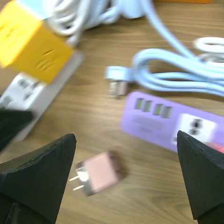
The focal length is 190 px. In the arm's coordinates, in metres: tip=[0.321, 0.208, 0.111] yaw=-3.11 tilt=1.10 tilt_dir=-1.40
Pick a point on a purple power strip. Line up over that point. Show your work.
Purple power strip: at (191, 126)
Going straight down, the gripper lands at: (140, 140)
Offset right in the picture: about 0.053 m
Offset up in the picture: about 0.013 m
Picture right, in the arm's axes = (cos(yaw), sin(yaw)) = (cos(-3.11), sin(-3.11)) = (-1.000, -0.032)
Picture up, in the arm's axes = (-sin(yaw), cos(yaw)) = (0.032, -1.000)
Move = offset right * picture right + offset up * picture up = 0.053 * (-1.000, -0.032) + 0.013 * (0.032, -1.000) = (-0.053, -0.015) m
Goal = tip + move = (0.321, 0.208) + (-0.053, -0.015) = (0.268, 0.193) m
Length of the move = sqrt((-0.053)^2 + (-0.015)^2) = 0.055 m
Lined up before the move (within 0.02 m)? 0.055 >= 0.02, so no
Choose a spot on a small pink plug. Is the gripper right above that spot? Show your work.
Small pink plug: at (98, 173)
Going straight down, the gripper lands at: (140, 140)
Offset right in the picture: about -0.051 m
Offset up in the picture: about -0.035 m
Picture right, in the arm's axes = (cos(yaw), sin(yaw)) = (cos(-3.11), sin(-3.11)) = (-1.000, -0.032)
Picture up, in the arm's axes = (-sin(yaw), cos(yaw)) = (0.032, -1.000)
Move = offset right * picture right + offset up * picture up = -0.051 * (-1.000, -0.032) + (-0.035) * (0.032, -1.000) = (0.050, 0.037) m
Goal = tip + move = (0.321, 0.208) + (0.050, 0.037) = (0.371, 0.245) m
Length of the move = sqrt(0.050^2 + 0.037^2) = 0.062 m
Lined up (within 0.02 m)? 0.062 >= 0.02, so no
